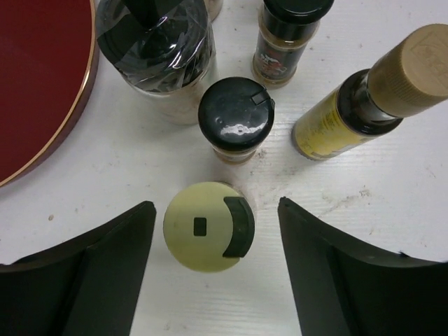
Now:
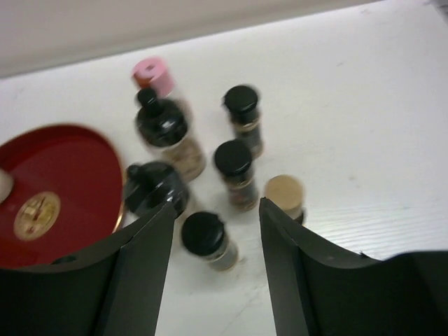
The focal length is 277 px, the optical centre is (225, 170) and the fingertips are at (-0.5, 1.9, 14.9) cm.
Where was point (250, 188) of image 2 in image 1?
[296, 57]
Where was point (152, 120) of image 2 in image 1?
out of view
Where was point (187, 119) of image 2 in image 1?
out of view
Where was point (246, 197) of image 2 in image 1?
[284, 69]
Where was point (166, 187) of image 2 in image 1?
[176, 24]
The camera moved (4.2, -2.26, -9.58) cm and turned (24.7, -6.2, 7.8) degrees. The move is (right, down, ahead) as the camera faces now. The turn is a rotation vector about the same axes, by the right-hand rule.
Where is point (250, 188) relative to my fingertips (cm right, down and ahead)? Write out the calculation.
Same point in image 1: (296, 57)
Lens distortion: small
With the camera's turn undone = (296, 57) rotated by (-24.7, 6.2, -7.8) degrees = (315, 171)
Parallax in x = 315 - 250 = 65 px
Pixels from centre = 315 - 225 = 90 px
Depth = (focal length * move right - pixels from centre * move ahead) / parallax = (277 * 4.2 - 90 * (-9.58)) / 65 = (1163.4 - (-862.2)) / 65 = 2025.6 / 65 = 31.2 cm
Right of the camera = (x - centre x) * depth / focal length = (250 - 225) * 31.2 / 277 = 2.8 cm
Down from the camera = (y - centre y) * depth / focal length = (188 - 170) * 31.2 / 277 = 2.0 cm
From the fingertips = (right, down, depth) - fingertips = (2.8, 2.0, 31.2) - (-0.5, 1.9, 14.9) = (3.3, 0.1, 16.3) cm
Between the fingers? no
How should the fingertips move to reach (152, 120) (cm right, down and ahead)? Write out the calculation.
Same point in image 1: out of view, so can't triangulate
Depth: about 29.5 cm
Right of the camera = (x - centre x) * depth / focal length = (152 - 225) * 29.5 / 277 = -7.8 cm
Down from the camera = (y - centre y) * depth / focal length = (120 - 170) * 29.5 / 277 = -5.3 cm
From the fingertips = (right, down, depth) - fingertips = (-7.8, -5.3, 29.5) - (-0.5, 1.9, 14.9) = (-7.3, -7.2, 14.6) cm
Between the fingers? no
